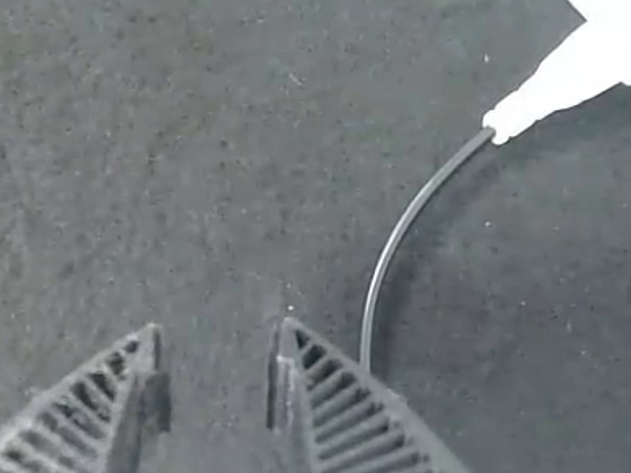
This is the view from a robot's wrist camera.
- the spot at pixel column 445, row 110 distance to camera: 19.4 cm
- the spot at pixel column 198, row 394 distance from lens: 17.5 cm
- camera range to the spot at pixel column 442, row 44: 19.9 cm
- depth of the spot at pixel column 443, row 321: 18.0 cm
